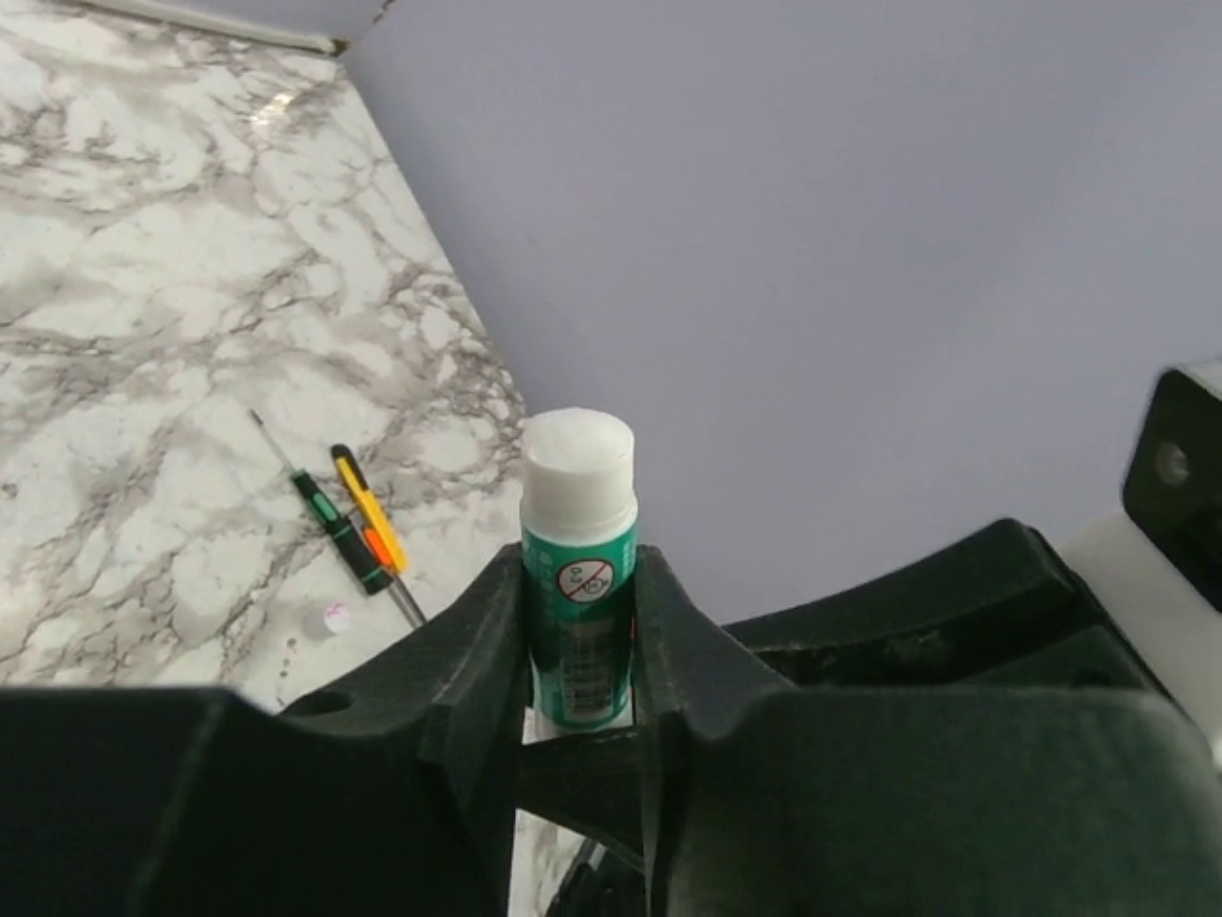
(1) What's the camera's distance to the green-handled screwdriver? Roughly is fine.
Solution: It's 20 inches away.
(2) teleop here, will the glue stick fit between the pads at 1.3 inches open? Return a boolean.
Solution: true
